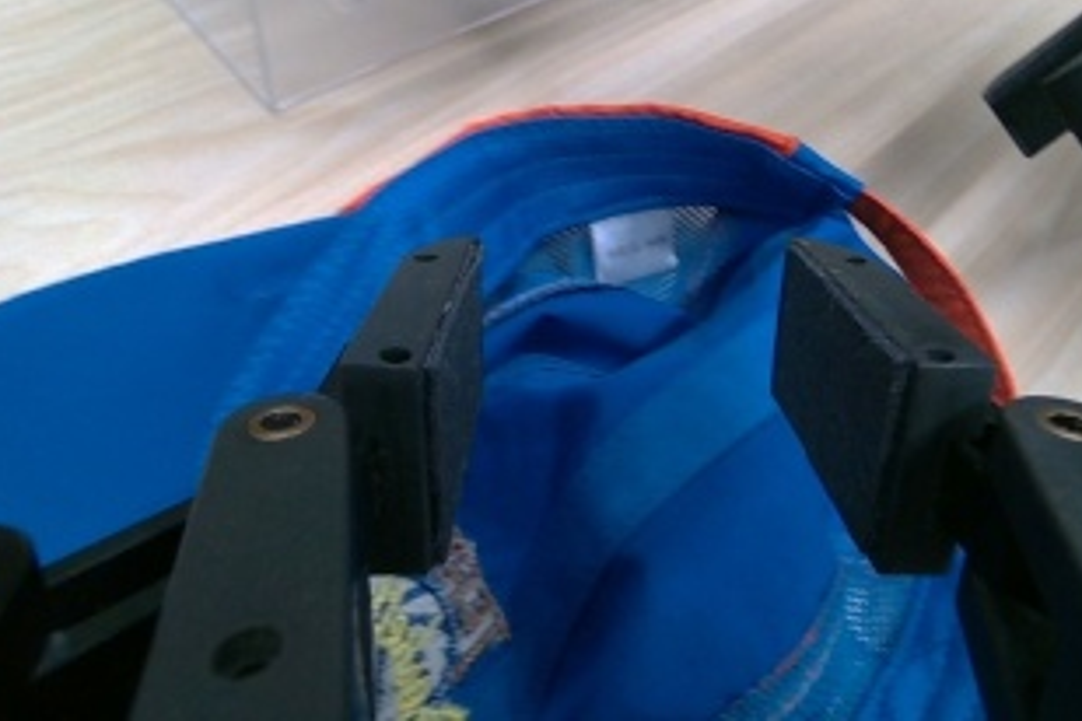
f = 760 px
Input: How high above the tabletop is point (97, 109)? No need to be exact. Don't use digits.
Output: zero inches
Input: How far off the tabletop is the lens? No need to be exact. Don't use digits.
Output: seven inches
